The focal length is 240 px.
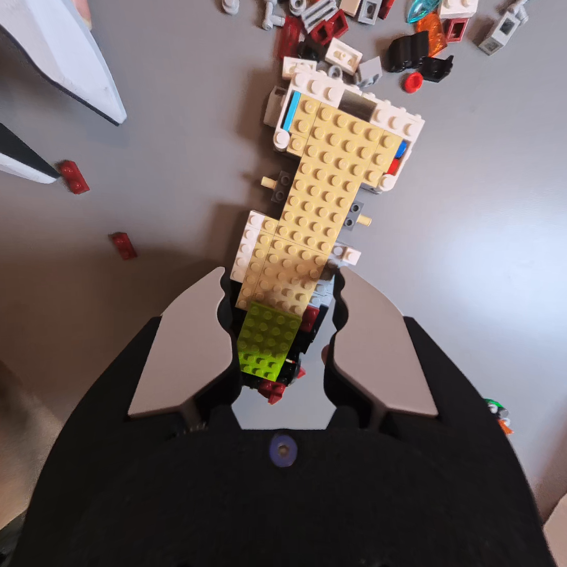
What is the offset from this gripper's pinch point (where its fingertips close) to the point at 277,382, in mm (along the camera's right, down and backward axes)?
(-4, 74, -13)

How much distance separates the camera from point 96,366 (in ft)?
0.60

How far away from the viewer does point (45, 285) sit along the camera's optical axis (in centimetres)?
16.2

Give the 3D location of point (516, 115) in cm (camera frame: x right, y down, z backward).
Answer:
(12.2, -8.8, -12.4)

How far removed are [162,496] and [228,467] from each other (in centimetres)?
1.2

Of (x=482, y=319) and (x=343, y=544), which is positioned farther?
(x=482, y=319)

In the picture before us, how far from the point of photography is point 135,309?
167mm

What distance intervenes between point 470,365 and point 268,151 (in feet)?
0.67

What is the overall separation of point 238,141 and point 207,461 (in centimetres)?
14.2

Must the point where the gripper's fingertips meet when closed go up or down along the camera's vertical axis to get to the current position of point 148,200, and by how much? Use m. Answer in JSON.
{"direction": "up", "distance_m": 0.041}

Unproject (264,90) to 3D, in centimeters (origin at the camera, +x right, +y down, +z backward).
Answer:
(-1.0, -10.1, -12.4)

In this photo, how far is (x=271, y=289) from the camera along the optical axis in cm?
13.9

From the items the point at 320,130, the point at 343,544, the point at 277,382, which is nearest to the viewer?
the point at 343,544

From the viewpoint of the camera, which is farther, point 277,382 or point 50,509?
point 277,382

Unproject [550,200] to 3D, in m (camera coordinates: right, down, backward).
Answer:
(0.154, -0.048, -0.137)

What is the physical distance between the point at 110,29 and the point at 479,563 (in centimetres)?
21.9

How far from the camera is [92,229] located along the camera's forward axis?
0.15 metres

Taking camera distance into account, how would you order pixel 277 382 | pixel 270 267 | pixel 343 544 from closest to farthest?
pixel 343 544, pixel 270 267, pixel 277 382

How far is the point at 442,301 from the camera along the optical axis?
0.16 m

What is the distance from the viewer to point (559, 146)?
0.13m

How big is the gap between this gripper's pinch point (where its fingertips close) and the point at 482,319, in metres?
0.14

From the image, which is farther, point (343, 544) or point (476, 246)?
point (476, 246)

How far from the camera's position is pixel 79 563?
37 mm

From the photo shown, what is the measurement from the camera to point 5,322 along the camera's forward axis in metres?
0.17

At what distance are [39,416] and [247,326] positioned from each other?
0.690ft

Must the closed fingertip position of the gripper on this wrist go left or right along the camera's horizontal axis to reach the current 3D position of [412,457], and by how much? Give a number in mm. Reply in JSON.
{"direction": "right", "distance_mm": 26}

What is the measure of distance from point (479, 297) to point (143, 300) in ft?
0.74
